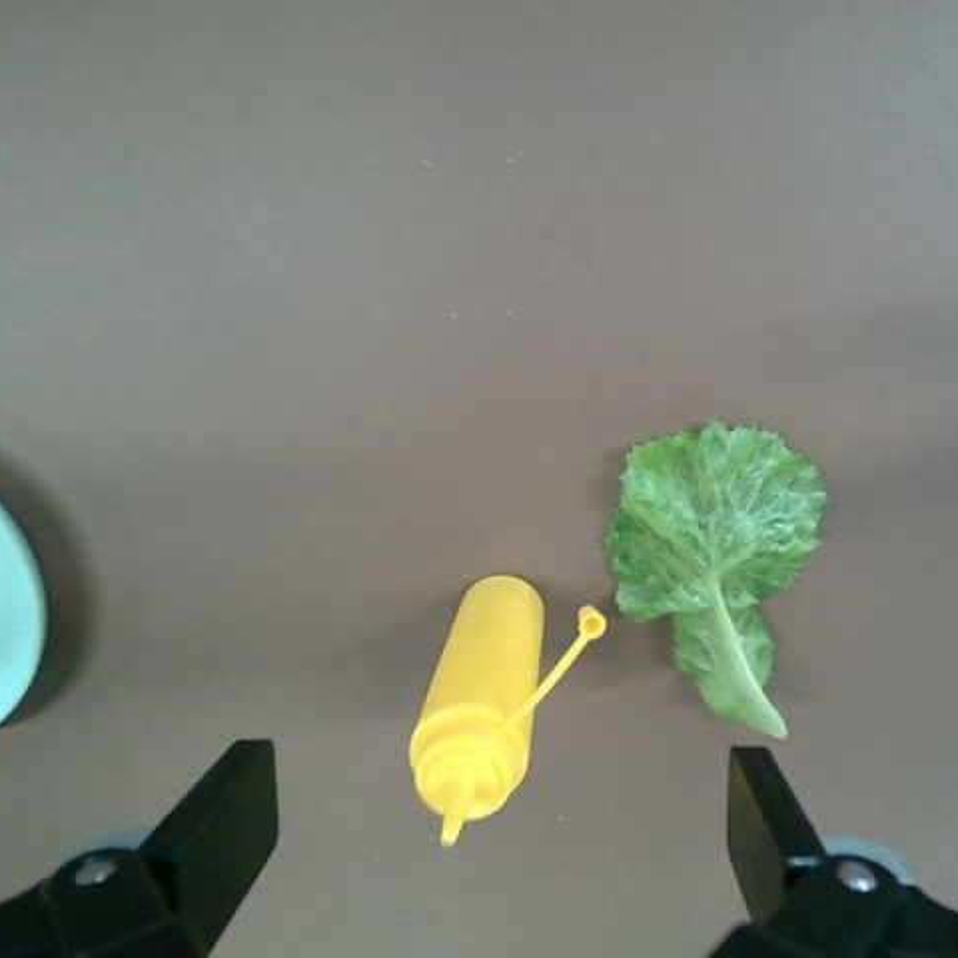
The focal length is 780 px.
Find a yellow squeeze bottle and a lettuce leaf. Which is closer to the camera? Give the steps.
Yellow squeeze bottle: pixel (472, 737), depth: about 29.4 cm
Lettuce leaf: pixel (711, 529), depth: about 40.2 cm
Comparison: 29.4 < 40.2
Closer to the camera: yellow squeeze bottle
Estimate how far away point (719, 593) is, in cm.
40.5
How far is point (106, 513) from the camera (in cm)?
42.9
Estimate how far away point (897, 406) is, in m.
0.402
